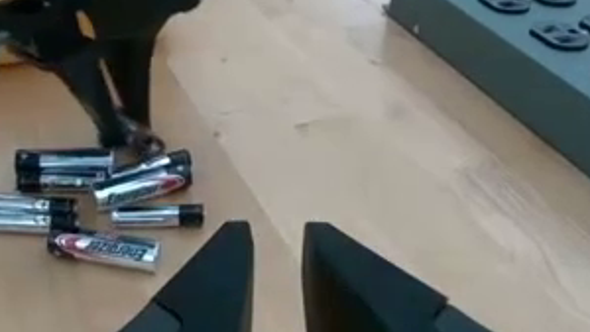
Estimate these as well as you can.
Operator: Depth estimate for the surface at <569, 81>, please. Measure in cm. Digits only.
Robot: 35.7
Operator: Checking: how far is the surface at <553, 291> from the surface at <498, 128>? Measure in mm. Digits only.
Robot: 124
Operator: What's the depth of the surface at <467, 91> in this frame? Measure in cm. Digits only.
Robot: 41.8
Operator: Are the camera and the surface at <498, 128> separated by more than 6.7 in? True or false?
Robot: True
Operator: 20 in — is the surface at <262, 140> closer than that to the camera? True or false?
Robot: True
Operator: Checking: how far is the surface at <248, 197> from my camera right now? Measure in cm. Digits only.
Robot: 31.7
